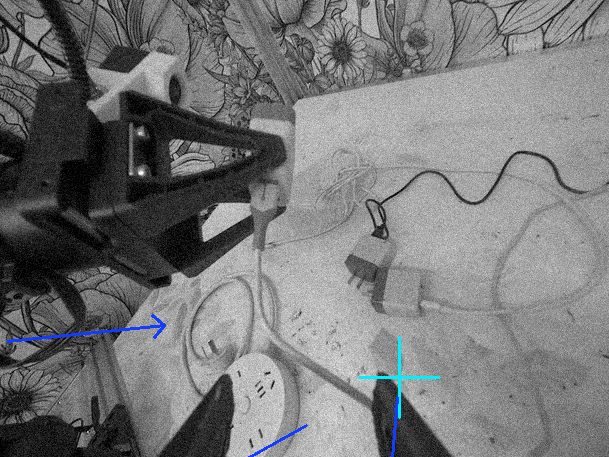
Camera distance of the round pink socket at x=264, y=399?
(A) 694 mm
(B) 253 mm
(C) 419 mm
(B)
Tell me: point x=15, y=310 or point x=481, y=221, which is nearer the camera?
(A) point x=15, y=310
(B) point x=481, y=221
(B)
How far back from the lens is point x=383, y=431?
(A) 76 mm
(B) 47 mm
(A)
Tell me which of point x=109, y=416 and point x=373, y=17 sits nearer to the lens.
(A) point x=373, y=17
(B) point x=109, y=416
(B)
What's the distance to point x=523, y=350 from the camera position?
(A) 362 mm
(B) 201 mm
(B)
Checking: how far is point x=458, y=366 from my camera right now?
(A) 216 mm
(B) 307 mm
(A)
